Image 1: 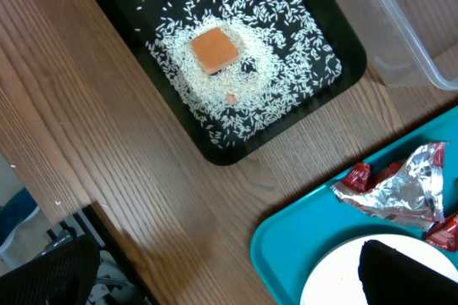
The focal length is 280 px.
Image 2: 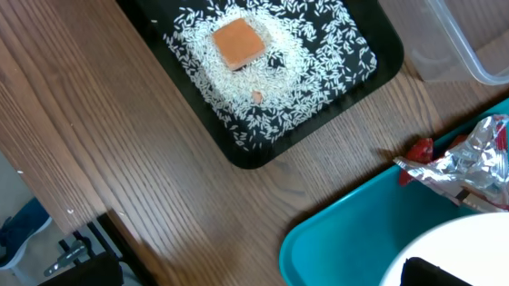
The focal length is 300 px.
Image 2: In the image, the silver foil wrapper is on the right.
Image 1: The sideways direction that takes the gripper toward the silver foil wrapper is right.
